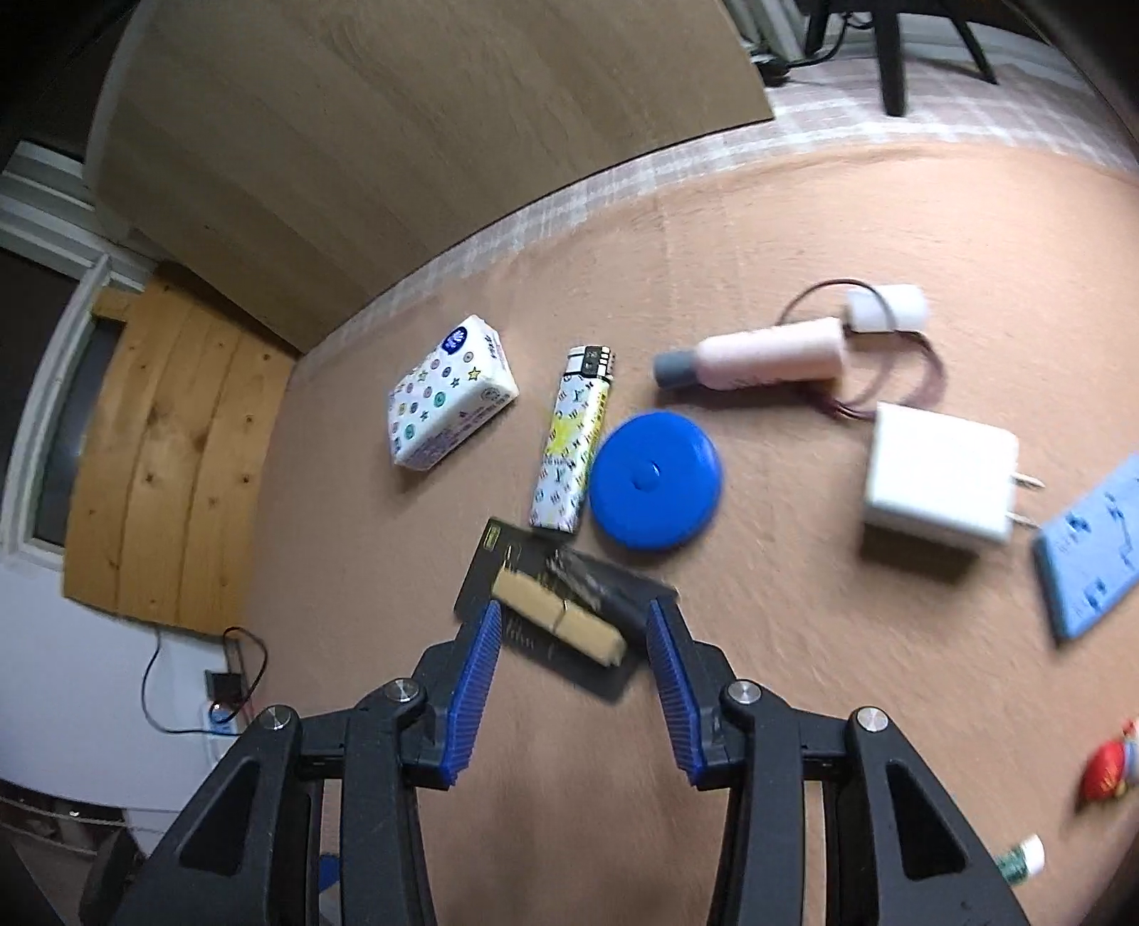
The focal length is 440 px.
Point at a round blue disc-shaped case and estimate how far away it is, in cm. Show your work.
Position in the image: (655, 481)
Edges: (655, 410), (655, 551)
Size in pixels = 551 - 410 = 141 px
Actual size ≈ 5.1 cm
Depth = focal length × actual size / size in pixels = 440 × 5.1 / 141 = 15.9 cm
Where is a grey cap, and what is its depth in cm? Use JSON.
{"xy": [675, 370], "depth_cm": 15.6}
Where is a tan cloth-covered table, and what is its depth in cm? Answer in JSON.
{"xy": [818, 236], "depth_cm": 14.5}
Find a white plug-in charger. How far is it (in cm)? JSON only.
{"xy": [939, 481], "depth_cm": 8.9}
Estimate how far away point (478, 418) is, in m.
0.218
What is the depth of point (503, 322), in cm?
24.0
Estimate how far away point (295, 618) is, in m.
0.314
